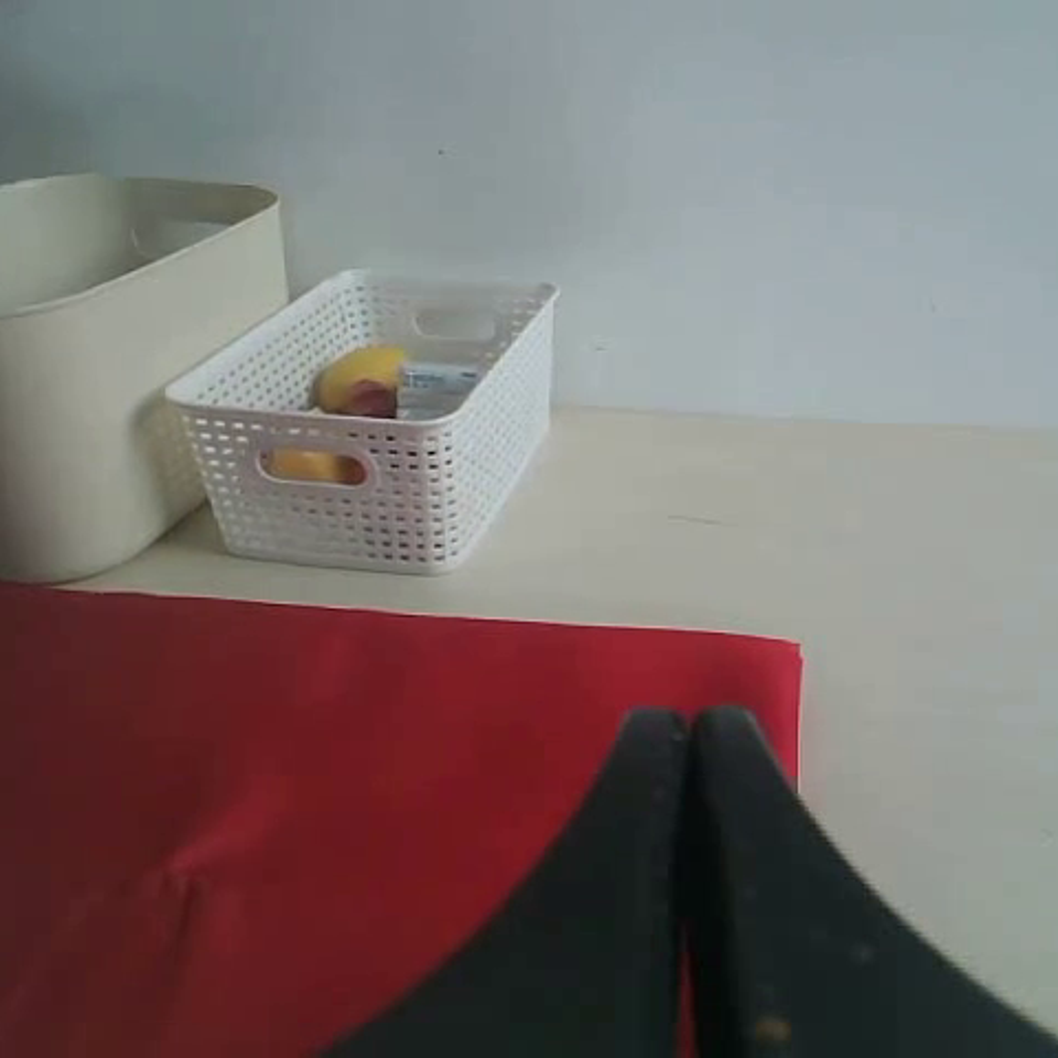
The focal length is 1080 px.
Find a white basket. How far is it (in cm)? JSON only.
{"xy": [444, 474], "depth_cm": 51.8}
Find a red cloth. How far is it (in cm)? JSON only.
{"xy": [256, 810], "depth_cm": 39.8}
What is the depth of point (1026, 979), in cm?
35.1
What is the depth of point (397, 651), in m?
0.469
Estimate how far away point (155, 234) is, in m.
0.689
